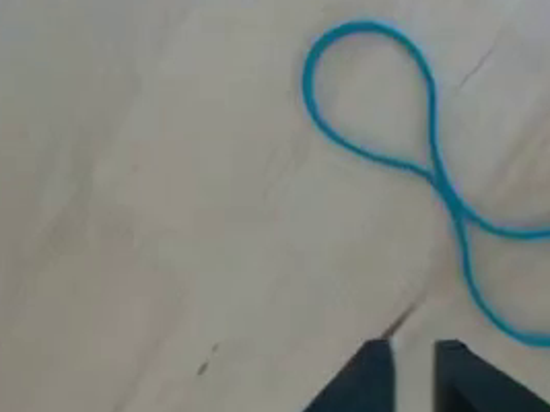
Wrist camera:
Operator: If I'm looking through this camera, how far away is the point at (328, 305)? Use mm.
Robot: Roughly 189 millimeters.
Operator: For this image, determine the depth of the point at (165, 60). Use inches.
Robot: I'd estimate 8 inches.
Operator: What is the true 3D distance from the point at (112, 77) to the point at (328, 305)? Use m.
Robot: Straight line: 0.09 meters.
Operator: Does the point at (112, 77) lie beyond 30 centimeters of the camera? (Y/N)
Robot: N.
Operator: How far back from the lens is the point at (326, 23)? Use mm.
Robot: Somewhere near 184 millimeters.
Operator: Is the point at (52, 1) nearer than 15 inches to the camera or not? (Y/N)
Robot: Y.
